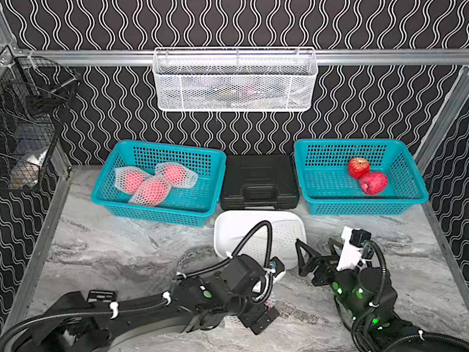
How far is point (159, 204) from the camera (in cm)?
110.8
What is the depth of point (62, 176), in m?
1.264
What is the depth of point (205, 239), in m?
1.052
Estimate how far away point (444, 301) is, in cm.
94.2
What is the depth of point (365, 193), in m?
1.154
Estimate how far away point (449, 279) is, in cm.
97.7
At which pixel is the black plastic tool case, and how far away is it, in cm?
(251, 182), 111.4 cm
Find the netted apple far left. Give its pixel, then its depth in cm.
(128, 177), 109.9 cm
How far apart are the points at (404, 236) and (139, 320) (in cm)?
85.3
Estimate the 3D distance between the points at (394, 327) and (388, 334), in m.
0.024
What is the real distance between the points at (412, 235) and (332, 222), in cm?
23.0
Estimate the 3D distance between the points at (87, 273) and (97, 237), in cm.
11.9
